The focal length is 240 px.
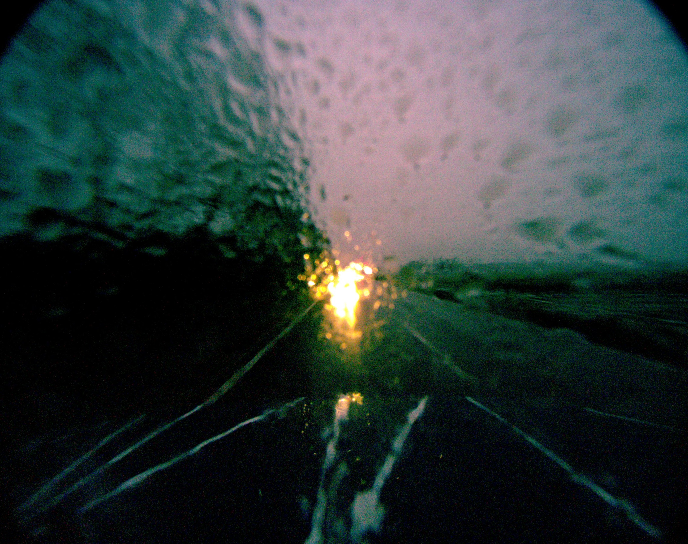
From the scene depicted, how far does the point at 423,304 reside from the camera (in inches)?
488

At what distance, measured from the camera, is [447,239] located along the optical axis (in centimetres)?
227

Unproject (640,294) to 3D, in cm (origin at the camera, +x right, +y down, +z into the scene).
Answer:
(3022, 208, 2478)

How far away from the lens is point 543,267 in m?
2.16

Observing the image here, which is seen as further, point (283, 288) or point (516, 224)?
point (283, 288)

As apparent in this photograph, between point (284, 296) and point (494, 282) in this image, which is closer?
point (284, 296)

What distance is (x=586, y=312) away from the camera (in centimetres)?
1510

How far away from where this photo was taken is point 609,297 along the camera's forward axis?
74.6ft

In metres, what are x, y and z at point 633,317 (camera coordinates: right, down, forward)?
(15.86, 2.35, 13.29)

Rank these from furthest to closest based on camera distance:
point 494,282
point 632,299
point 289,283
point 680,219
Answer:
1. point 494,282
2. point 289,283
3. point 632,299
4. point 680,219

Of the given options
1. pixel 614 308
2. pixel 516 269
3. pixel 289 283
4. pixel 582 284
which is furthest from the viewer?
pixel 582 284

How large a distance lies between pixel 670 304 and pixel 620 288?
1847 cm

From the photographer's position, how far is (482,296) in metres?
25.6

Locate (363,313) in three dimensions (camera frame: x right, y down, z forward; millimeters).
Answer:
(748, 1569, 9930)

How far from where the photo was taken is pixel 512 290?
3313 centimetres

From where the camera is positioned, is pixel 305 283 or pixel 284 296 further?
pixel 305 283

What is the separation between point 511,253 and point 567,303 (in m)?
23.7

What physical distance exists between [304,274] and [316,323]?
32.0m

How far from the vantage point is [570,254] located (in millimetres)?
1886

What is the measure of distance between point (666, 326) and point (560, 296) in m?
15.1

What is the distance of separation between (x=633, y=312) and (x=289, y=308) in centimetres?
2084

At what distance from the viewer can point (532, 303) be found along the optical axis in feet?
64.3

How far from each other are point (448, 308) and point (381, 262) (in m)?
9.64
